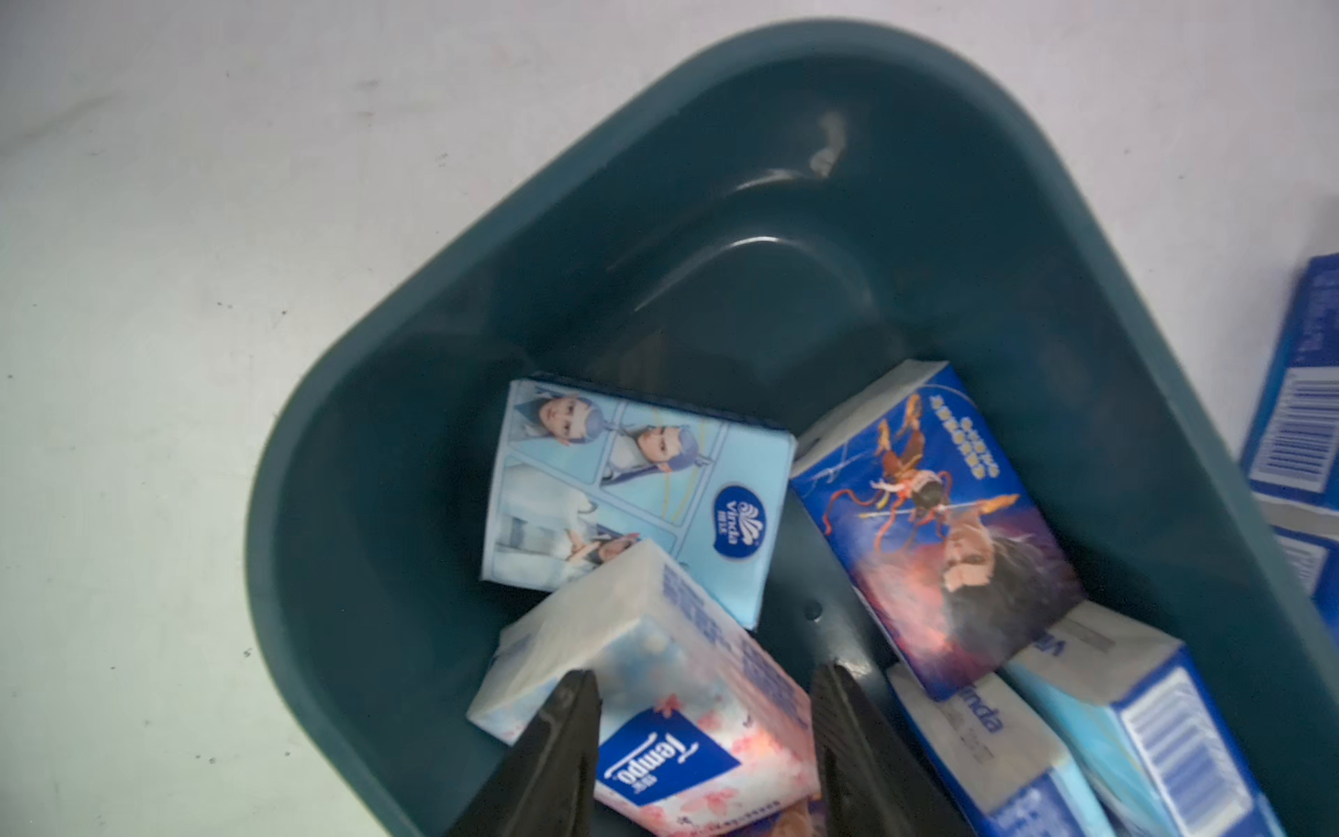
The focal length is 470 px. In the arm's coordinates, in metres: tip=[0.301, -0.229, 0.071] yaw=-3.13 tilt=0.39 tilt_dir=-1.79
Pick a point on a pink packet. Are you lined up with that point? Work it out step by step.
Pink packet: pixel (697, 752)
Going straight down, the gripper lands at: (691, 673)
Gap right in the picture ≈ 0.002 m
Gap up in the picture ≈ -0.023 m
Picture right, in the arm's axes = (cos(yaw), sin(yaw)) = (cos(-3.13), sin(-3.13)) = (-1.000, -0.012)
Picture up, in the arm's axes = (-sin(yaw), cos(yaw)) = (0.012, -1.000)
Move = gap right × picture right + gap up × picture up = 0.002 × (-1.000, -0.012) + (-0.023) × (0.012, -1.000) = (-0.002, 0.023) m
Goal = tip + move = (0.301, -0.229) + (-0.002, 0.023) = (0.299, -0.206) m
Distance to move = √((-0.002)² + 0.023²) = 0.023 m
Lined up (within 0.02 m)? 0.023 ≥ 0.02, so no
